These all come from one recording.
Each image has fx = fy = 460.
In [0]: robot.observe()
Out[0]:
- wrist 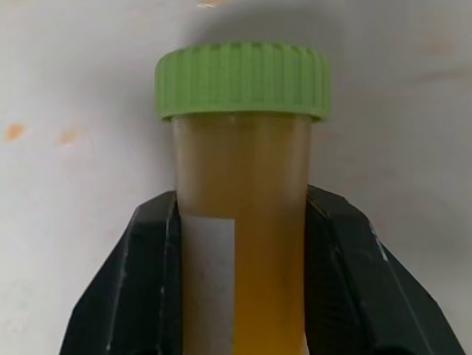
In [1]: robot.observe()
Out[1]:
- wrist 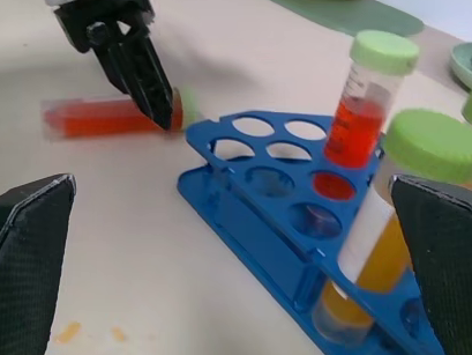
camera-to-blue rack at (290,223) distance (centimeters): 23.1
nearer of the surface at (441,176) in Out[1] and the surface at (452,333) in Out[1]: surface at (452,333) in Out[1]
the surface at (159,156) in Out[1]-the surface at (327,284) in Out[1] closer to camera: surface at (327,284) in Out[1]
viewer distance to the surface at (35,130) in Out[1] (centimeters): 32.7
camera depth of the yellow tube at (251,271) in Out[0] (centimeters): 8.1
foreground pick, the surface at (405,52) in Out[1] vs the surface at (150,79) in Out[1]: surface at (405,52) in Out[1]
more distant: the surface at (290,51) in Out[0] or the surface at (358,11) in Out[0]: surface at (358,11) in Out[0]
